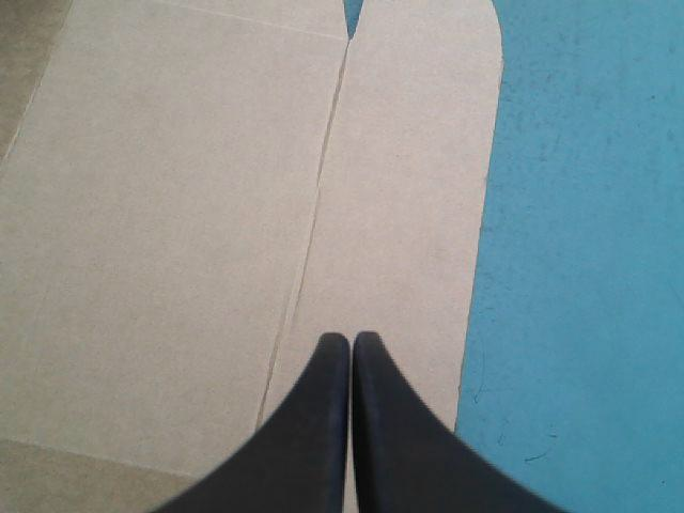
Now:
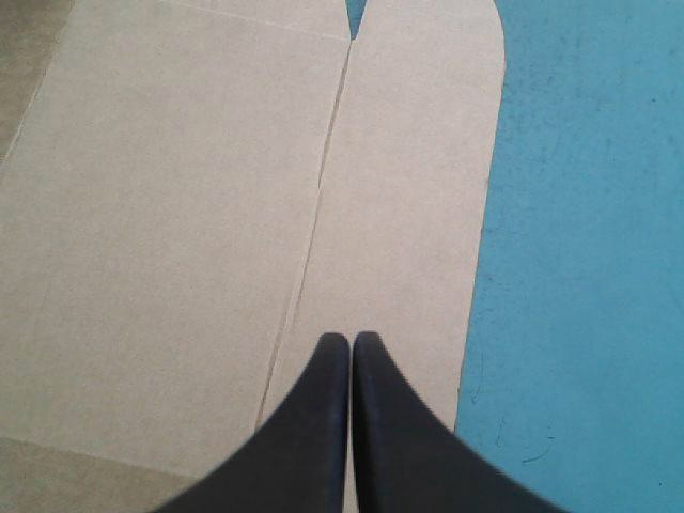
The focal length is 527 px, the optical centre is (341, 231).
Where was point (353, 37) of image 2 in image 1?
[350, 37]
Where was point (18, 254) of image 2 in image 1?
[17, 256]
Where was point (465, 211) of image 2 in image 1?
[464, 209]
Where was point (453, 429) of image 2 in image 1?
[454, 428]
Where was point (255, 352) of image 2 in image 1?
[255, 352]
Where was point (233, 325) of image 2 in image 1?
[233, 325]
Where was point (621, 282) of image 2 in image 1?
[622, 280]
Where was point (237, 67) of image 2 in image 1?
[236, 67]
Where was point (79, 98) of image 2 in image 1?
[77, 100]
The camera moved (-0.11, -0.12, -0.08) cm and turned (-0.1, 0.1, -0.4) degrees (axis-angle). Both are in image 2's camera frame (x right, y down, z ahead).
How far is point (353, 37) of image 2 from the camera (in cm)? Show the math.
Same point in image 1: (350, 37)
Lens distortion: small
With the camera's turn undone = (350, 37) rotated by (0.1, -0.1, 0.4) degrees = (350, 36)
Disparity in x = 350 − 353 = -3 px, too small to triangulate
Depth ≈ 35.5 cm
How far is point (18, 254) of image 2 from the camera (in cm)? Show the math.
Same point in image 1: (17, 256)
Lens distortion: small
With the camera's turn undone = (17, 256) rotated by (0.1, -0.1, 0.4) degrees = (16, 253)
Disparity in x = 16 − 18 = -2 px, too small to triangulate
Depth ≈ 30.3 cm
